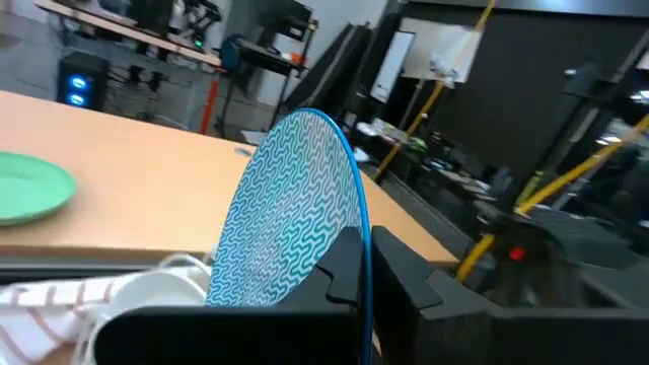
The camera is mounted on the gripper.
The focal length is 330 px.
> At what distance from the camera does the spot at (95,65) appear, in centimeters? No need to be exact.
223 centimeters.
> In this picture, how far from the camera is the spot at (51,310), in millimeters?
380 millimeters.
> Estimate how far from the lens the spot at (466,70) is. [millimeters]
2957 millimeters.
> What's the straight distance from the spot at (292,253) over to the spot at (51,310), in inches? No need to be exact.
16 inches.
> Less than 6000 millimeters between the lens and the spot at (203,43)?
Yes.
